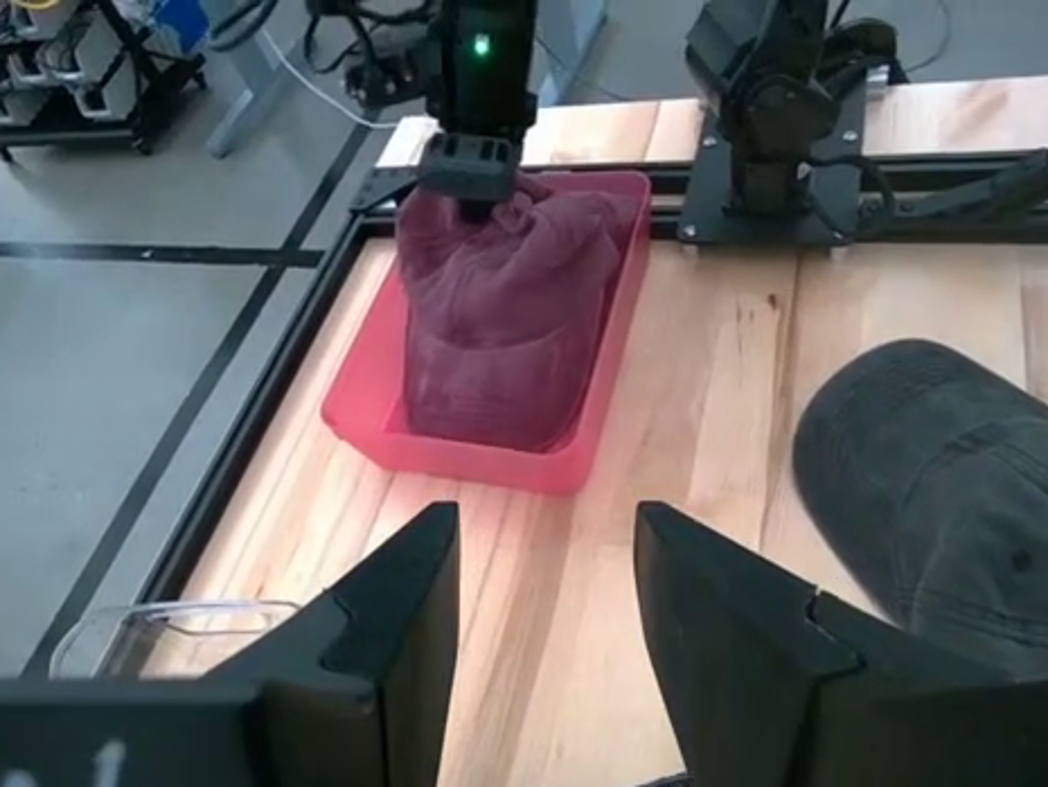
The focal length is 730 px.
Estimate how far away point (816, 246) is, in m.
0.548
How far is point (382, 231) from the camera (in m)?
0.700
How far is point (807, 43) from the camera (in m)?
0.431
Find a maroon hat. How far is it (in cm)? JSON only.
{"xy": [510, 278], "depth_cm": 46.5}
